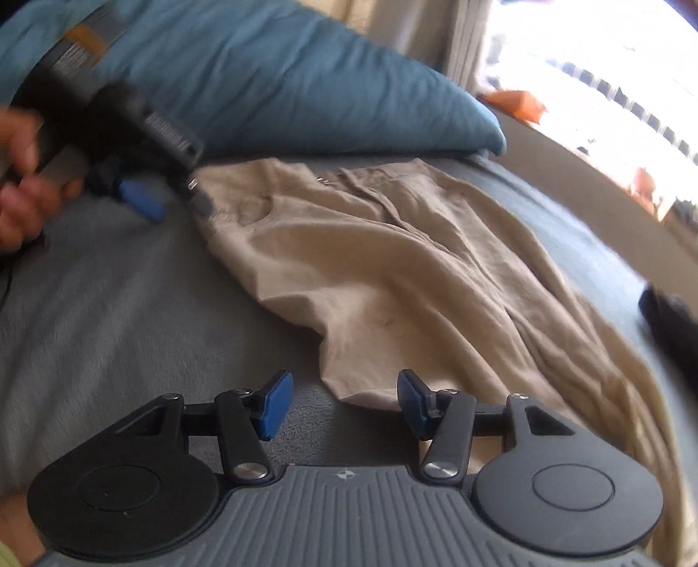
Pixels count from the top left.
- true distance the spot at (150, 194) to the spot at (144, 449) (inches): 13.6
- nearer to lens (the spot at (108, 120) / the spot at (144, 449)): spot at (144, 449)
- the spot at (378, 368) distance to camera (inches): 8.7
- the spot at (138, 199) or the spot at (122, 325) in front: spot at (122, 325)
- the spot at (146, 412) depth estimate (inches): 3.1
